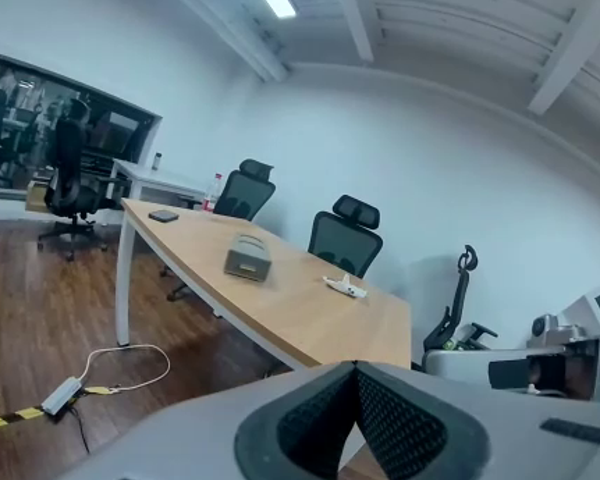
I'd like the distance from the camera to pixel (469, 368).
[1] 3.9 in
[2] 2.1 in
[1]
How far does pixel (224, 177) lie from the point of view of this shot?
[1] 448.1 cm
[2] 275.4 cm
[2]
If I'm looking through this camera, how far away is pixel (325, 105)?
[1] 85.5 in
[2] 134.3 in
[1]
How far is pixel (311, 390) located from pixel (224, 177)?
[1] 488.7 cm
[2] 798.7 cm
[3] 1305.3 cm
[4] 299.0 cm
[4]
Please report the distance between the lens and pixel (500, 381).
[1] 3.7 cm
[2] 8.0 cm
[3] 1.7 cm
[2]
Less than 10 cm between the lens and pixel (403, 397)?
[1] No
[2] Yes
[2]
